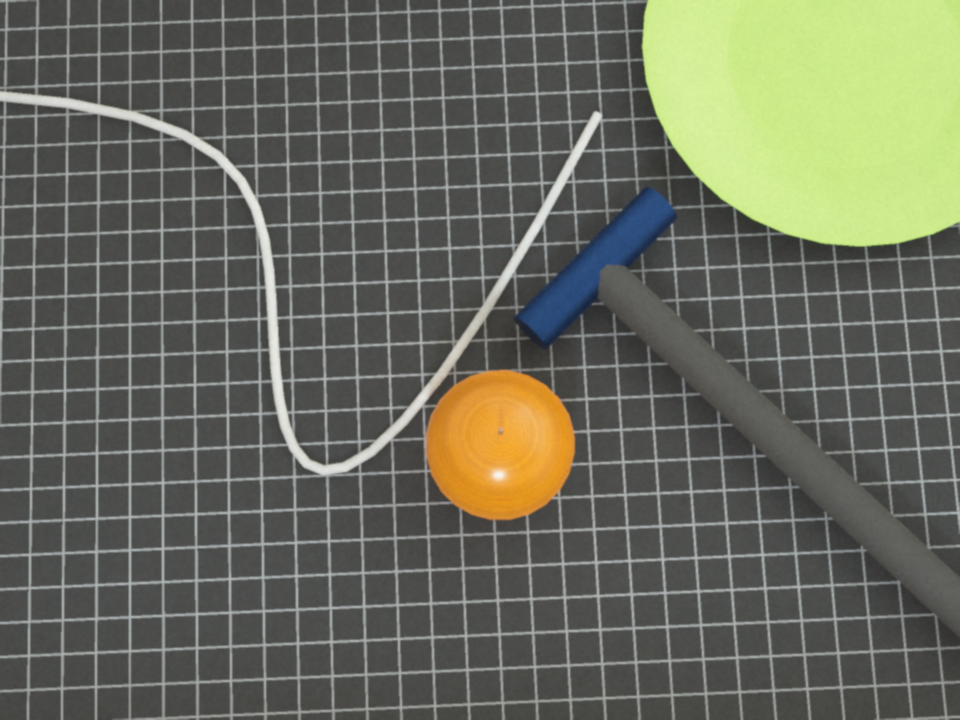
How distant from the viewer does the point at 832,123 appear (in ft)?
3.31

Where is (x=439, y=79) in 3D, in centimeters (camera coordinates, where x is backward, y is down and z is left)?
(-102.0, -17.0, 2.5)

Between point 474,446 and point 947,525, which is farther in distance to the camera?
point 947,525

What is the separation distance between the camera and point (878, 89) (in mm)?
1013

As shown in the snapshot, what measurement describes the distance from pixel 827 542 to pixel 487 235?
26.6 cm

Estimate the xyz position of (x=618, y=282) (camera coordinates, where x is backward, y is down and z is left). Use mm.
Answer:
(-966, -45, -80)

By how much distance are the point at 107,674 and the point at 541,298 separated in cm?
32.4

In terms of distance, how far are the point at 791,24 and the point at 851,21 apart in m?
0.04

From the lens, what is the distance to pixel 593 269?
38.05 inches

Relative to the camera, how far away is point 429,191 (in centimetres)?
100.5

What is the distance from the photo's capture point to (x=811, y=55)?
1.02 meters

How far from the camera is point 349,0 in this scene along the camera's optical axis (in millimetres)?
1032

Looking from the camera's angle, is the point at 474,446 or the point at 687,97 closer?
the point at 474,446

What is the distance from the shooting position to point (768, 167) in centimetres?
99.7

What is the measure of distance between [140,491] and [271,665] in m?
0.13

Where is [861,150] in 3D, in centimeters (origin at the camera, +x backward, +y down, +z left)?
(-100.5, -12.5, -22.8)

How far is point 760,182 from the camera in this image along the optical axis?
3.253 feet

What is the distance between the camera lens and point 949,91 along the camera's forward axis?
1013 millimetres

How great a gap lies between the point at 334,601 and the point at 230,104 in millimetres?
307

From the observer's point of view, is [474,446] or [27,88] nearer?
[474,446]

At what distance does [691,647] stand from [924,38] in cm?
39.4
